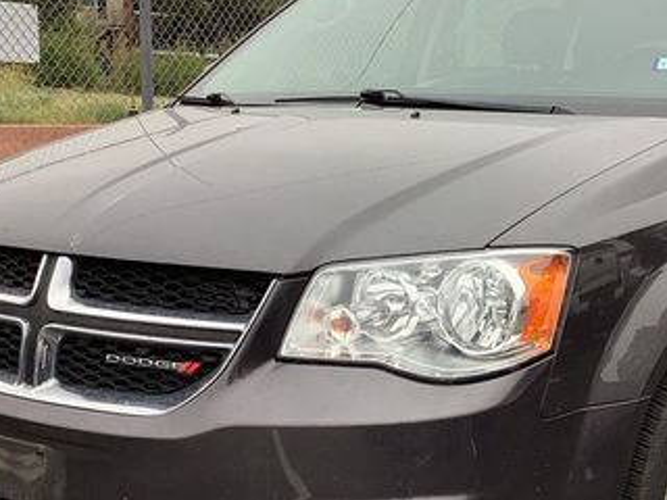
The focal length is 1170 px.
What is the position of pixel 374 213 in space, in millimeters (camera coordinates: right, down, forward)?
(78, -70, 2245)

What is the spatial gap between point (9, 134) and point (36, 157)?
23.4 ft

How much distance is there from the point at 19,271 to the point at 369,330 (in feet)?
2.62

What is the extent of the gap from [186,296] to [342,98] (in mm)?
1227

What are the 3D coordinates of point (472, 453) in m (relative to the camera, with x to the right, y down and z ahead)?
(0.24, 0.35, 2.01)

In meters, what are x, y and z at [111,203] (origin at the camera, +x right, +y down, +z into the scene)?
(-0.46, -0.10, 2.47)

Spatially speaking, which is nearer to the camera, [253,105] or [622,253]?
[622,253]

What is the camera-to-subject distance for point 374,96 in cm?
317

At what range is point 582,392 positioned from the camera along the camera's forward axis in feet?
6.97

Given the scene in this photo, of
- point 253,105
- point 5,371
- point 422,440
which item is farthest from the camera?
point 253,105

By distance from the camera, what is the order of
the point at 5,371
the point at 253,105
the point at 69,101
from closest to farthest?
the point at 5,371 < the point at 253,105 < the point at 69,101

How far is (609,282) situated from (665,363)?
0.75ft

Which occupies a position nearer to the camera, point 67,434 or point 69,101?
point 67,434

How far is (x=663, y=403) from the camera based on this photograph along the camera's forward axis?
2306 mm

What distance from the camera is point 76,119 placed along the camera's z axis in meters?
9.72

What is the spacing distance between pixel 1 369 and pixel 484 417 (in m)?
1.03

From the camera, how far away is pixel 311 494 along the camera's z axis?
2.04 m

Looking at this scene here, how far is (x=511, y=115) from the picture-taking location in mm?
2873

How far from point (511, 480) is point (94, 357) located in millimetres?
832

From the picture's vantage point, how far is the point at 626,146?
2492mm

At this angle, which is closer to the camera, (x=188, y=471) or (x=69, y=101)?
(x=188, y=471)

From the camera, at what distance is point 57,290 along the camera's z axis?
2.34 metres

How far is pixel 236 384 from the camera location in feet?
6.91
